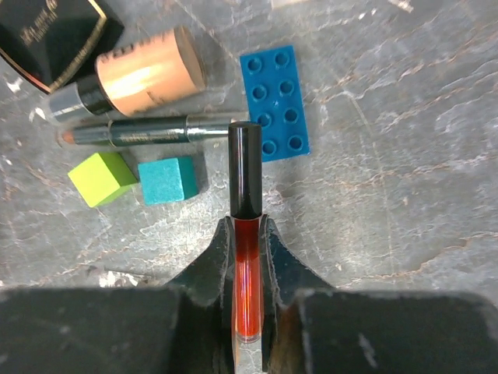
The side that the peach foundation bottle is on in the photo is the left.
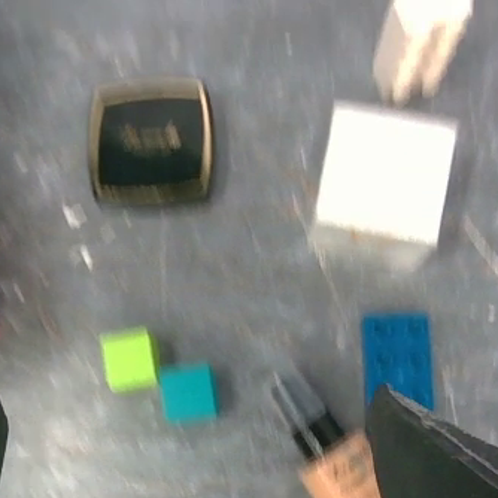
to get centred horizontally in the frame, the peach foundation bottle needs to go left.
